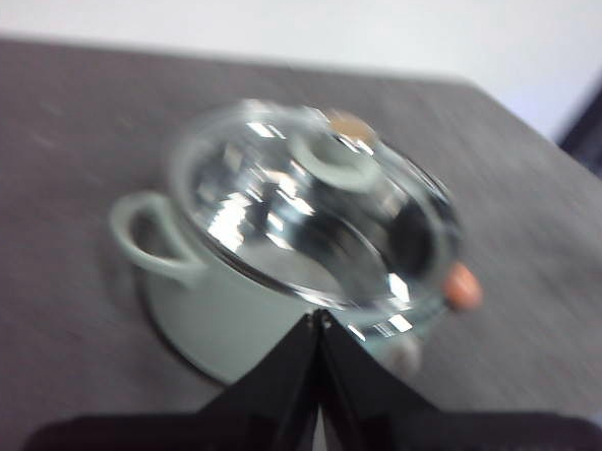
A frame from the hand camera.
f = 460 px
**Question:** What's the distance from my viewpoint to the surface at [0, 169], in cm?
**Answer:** About 45.9 cm from the camera.

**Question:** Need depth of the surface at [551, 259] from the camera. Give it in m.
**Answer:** It's roughly 0.655 m from the lens.

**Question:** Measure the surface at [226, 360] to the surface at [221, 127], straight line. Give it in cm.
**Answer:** Around 18.0 cm, point to point.

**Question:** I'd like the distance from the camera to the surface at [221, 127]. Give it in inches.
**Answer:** It's 14.7 in away.

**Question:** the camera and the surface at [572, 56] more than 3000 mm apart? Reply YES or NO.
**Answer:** NO

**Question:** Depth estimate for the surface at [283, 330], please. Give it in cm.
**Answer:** Depth: 28.6 cm.

